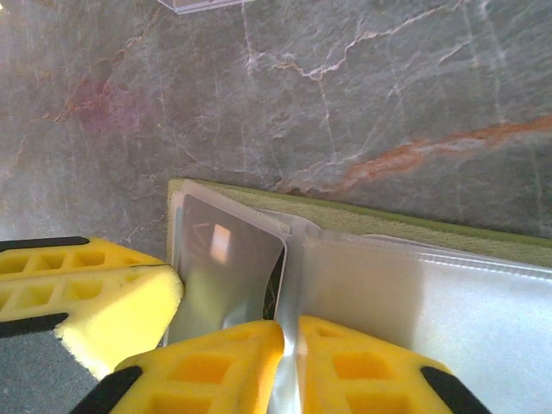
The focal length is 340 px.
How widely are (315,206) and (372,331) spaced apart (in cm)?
3.5

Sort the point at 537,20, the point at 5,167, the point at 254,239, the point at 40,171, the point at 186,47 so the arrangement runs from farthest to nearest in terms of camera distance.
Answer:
1. the point at 5,167
2. the point at 40,171
3. the point at 186,47
4. the point at 254,239
5. the point at 537,20

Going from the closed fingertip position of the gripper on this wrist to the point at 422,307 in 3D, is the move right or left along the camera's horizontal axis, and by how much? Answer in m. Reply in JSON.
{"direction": "right", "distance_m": 0.031}

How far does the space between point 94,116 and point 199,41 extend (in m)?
0.09

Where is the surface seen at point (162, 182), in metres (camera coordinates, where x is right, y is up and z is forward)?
(-0.050, 0.009, 0.143)

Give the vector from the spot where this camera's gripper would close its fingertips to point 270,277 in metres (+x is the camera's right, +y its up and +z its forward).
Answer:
(-0.003, 0.013, 0.007)

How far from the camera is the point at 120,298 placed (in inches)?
3.96

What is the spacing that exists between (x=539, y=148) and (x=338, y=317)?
0.190ft

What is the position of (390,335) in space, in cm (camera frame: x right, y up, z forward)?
(2.6, -3.1, 7.9)

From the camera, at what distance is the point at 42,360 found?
0.09 metres

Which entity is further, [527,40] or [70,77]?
[70,77]

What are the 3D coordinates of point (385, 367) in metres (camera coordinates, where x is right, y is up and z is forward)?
(0.021, -0.033, 0.067)

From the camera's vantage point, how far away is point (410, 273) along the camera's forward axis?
0.247ft

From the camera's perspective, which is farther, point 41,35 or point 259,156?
point 41,35

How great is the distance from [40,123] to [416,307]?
26.6 cm

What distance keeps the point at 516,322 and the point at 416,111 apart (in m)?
0.05

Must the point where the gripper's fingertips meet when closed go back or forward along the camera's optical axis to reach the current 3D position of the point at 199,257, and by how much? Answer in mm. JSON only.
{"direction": "forward", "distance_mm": 31}

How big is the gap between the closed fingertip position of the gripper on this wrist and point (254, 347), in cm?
2.2

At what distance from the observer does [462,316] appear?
6.9cm

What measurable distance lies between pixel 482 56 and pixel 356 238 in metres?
0.05

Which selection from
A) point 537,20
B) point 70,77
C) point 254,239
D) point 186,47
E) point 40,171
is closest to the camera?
point 537,20

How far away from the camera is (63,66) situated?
0.658 feet

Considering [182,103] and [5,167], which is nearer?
[182,103]

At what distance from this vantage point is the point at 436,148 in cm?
7.4

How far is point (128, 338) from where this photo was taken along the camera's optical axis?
10.3cm

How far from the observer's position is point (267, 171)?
0.345 ft

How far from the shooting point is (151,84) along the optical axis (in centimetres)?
14.3
